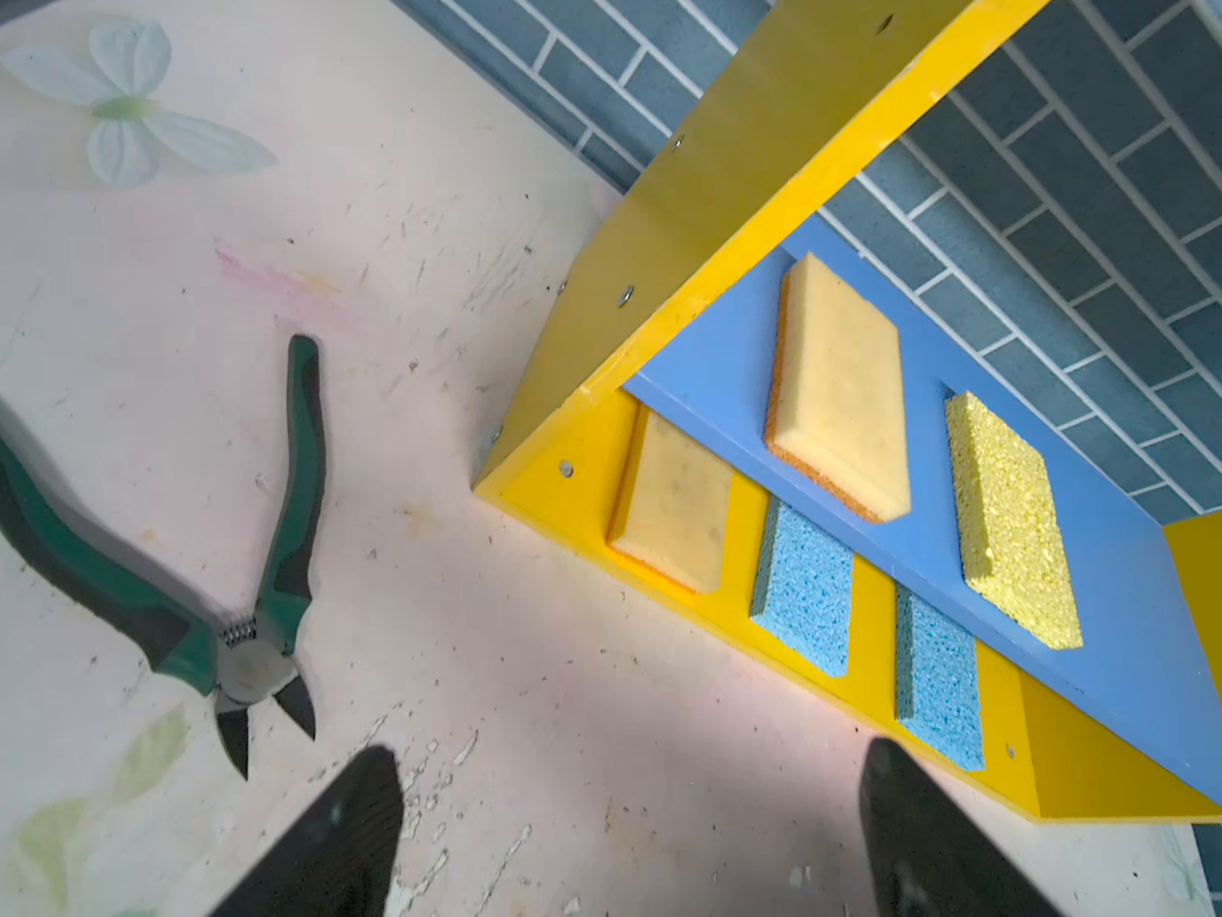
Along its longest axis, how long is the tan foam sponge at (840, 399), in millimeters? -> 118 mm.
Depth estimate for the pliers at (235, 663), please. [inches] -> 9.8 in.
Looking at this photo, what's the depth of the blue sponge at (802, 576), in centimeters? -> 43.2 cm.
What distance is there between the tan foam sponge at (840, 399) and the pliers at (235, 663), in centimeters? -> 27.0 cm.
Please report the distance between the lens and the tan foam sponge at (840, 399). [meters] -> 0.287 m.
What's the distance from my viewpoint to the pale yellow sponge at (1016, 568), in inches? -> 12.8 in.
